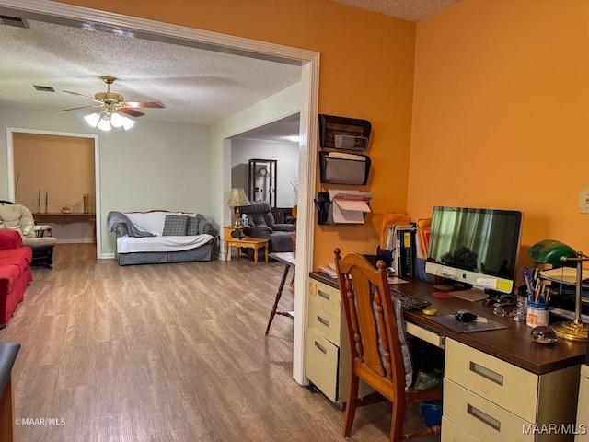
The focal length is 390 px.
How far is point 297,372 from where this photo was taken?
2.54 metres

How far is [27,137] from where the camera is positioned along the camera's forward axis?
8.02 metres

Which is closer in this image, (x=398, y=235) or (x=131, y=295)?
(x=398, y=235)

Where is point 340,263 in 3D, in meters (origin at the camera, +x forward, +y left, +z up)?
(1.81, -0.21, -0.20)

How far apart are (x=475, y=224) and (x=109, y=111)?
4.28 meters

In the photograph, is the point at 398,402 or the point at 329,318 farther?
the point at 329,318

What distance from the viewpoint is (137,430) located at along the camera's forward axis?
2006 millimetres

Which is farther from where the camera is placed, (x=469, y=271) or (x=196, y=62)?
(x=196, y=62)

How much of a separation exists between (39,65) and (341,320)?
157 inches

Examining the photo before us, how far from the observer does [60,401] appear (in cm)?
227

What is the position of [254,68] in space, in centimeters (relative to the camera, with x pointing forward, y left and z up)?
(394, 40, 152)

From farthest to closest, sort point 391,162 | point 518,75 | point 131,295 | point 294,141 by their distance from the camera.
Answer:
point 294,141
point 131,295
point 391,162
point 518,75

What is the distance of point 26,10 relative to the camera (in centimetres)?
173

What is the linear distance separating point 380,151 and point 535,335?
5.09 feet

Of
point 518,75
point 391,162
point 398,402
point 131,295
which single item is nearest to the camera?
point 398,402

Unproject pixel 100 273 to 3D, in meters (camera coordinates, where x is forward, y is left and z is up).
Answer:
(5.68, 2.79, -0.75)

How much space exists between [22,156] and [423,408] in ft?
29.3

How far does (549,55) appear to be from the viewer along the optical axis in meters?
1.84

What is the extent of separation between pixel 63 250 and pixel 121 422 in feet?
21.2

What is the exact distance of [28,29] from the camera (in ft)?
10.0

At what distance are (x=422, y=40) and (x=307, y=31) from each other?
0.82 m

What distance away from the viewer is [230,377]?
260cm

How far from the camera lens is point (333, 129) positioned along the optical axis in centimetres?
240
